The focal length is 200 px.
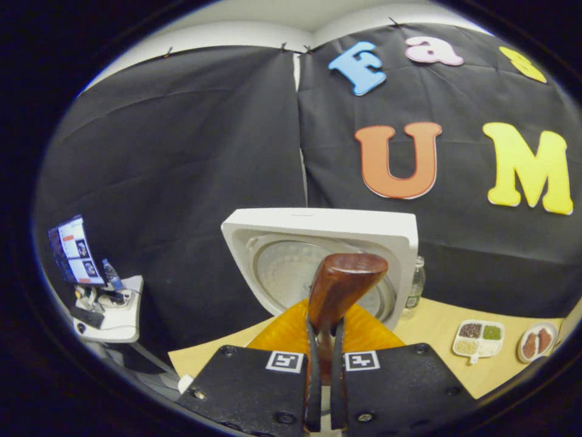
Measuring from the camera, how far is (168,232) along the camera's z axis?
0.894m

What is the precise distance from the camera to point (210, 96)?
84.8cm

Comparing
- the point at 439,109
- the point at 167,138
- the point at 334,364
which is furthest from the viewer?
the point at 167,138

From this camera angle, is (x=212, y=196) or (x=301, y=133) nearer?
(x=301, y=133)

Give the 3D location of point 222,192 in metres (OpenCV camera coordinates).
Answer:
(-0.363, -0.151, 0.969)

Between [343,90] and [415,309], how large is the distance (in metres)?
0.994

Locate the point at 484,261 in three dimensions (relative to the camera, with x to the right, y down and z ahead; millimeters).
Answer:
(600, 154, 367)

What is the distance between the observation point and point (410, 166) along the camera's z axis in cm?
55.9

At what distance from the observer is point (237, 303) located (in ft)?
3.714

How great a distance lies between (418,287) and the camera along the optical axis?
382 mm

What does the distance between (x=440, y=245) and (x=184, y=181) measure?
46.68 inches

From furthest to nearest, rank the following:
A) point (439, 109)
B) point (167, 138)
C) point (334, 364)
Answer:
point (167, 138) > point (439, 109) > point (334, 364)

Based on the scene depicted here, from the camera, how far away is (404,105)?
517 mm

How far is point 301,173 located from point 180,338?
1.435 meters

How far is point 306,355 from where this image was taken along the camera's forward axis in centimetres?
6.6

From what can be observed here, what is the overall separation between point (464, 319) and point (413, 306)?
7.81 inches

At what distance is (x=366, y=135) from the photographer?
657 mm

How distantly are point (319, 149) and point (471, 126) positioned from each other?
657mm

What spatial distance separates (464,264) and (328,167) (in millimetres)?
702

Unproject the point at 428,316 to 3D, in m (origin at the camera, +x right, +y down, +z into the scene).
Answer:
(0.389, 0.331, 0.394)

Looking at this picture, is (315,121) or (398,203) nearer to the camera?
(398,203)

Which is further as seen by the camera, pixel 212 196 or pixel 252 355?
pixel 212 196

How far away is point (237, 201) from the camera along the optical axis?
0.984 metres
